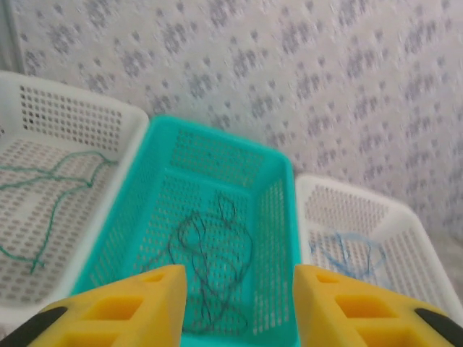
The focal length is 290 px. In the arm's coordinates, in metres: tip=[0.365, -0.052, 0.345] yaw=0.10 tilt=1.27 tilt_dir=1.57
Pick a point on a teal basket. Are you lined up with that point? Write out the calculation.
Teal basket: pixel (283, 217)
Going straight down, the gripper lands: below the image
Error right in the image: about 0.155 m
Error up in the image: about 0.237 m
Image right, in the arm's axes = (cos(yaw), sin(yaw)) = (cos(0.10), sin(0.10)) = (0.995, 0.100)
Image up, in the arm's axes = (-sin(yaw), cos(yaw)) = (-0.100, 0.995)
Move = error right * image right + error up * image up = 0.155 * (0.995, 0.100) + 0.237 * (-0.100, 0.995) = (0.131, 0.251) m
Target = tip + move = (0.365, -0.052) + (0.131, 0.251) = (0.496, 0.199) m
Length of the move = sqrt(0.131^2 + 0.251^2) = 0.283 m
Lined up (within 0.02 m)? 0.283 >= 0.02, so no
